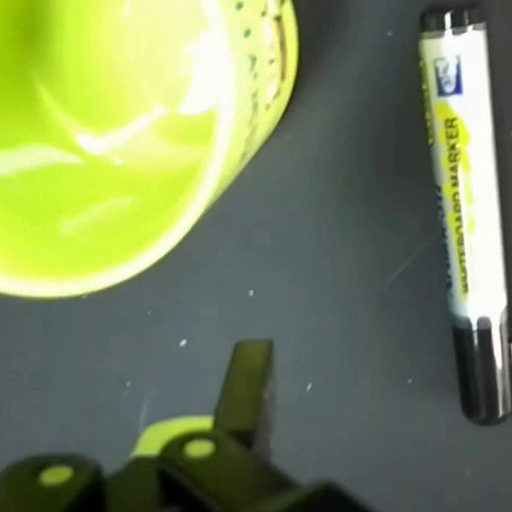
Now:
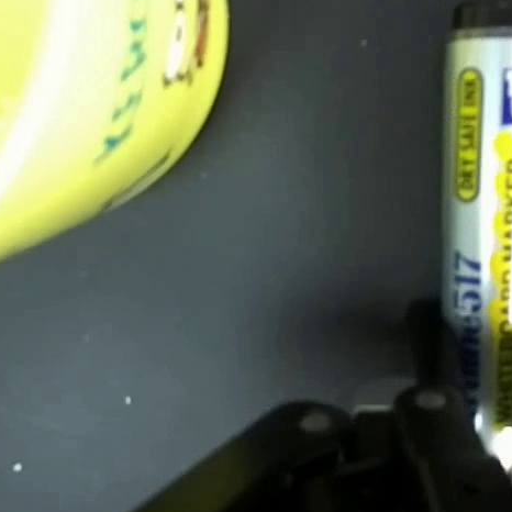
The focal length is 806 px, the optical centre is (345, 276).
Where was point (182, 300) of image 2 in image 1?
[284, 223]
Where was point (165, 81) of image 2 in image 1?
[267, 106]
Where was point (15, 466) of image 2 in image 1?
[181, 342]
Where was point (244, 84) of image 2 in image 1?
[311, 72]
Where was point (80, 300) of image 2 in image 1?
[216, 228]
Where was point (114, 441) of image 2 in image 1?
[248, 319]
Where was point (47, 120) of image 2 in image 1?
[223, 161]
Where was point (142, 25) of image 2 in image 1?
[256, 91]
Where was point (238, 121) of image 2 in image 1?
[310, 98]
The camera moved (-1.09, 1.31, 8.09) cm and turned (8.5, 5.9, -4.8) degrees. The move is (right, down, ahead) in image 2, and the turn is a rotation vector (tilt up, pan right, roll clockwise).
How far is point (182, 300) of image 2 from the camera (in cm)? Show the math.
Same point in image 1: (284, 223)
Lens distortion: small
With the camera's turn undone = (284, 223) rotated by (-8.5, -5.9, 4.8) degrees = (199, 334)
Parallax in y = 334 − 300 = 34 px
Pixels from centre = 334 − 276 = 58 px
Depth = (focal length × move down − pixels from centre × move ahead) / parallax = (806 × 1.31 − 58 × 8.09) / 34 = (1055.86 − 469.22) / 34 = 586.64 / 34 = 17.3 cm
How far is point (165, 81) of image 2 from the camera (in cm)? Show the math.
Same point in image 1: (267, 106)
Lens distortion: small
With the camera's turn undone = (267, 106) rotated by (-8.5, -5.9, 4.8) degrees = (194, 217)
Parallax in y = 217 − 81 = 136 px
Pixels from centre = 217 − 276 = -59 px
Depth = (focal length × move down − pixels from centre × move ahead) / parallax = (806 × 1.31 − (-59) × 8.09) / 136 = (1055.86 − (-477.31)) / 136 = 1533.17 / 136 = 11.3 cm
